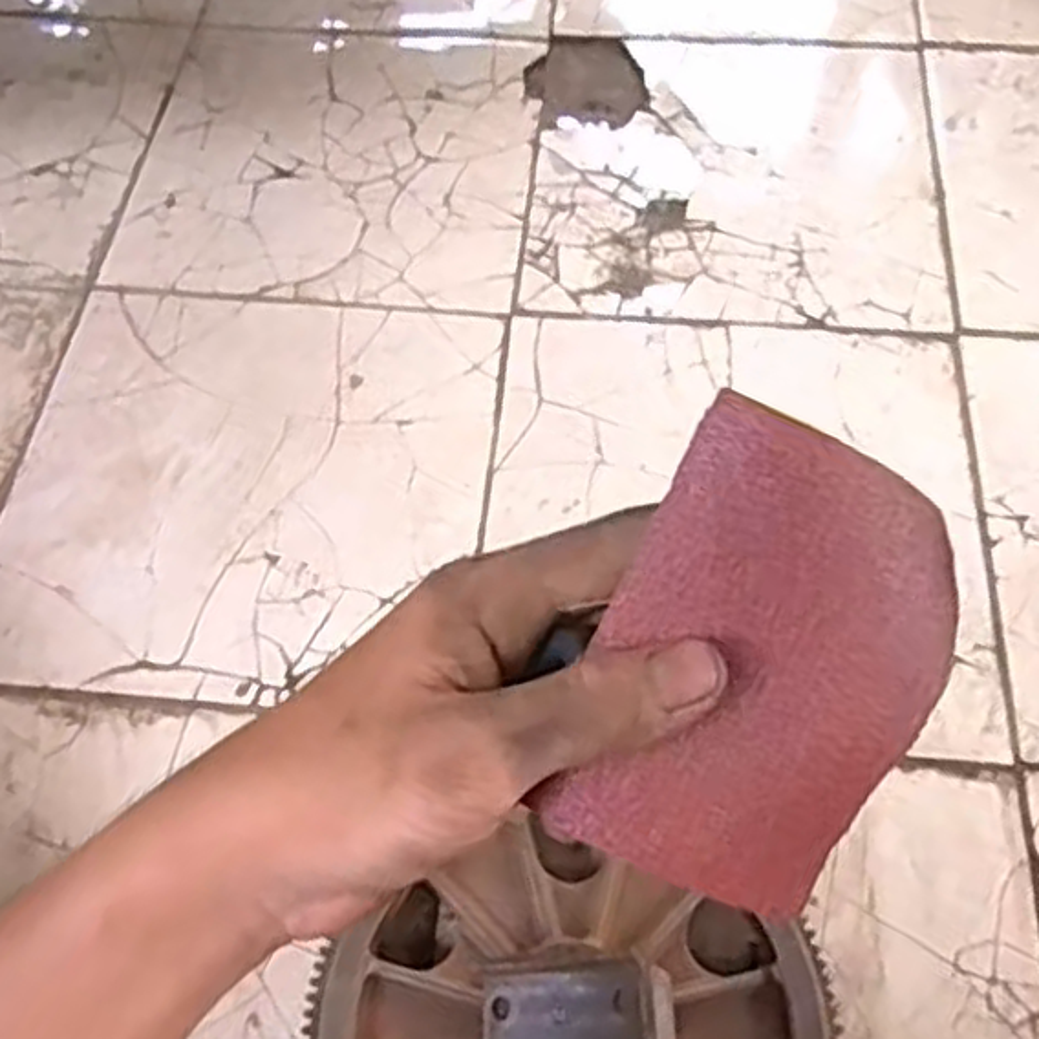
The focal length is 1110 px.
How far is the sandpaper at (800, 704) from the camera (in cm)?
23.8
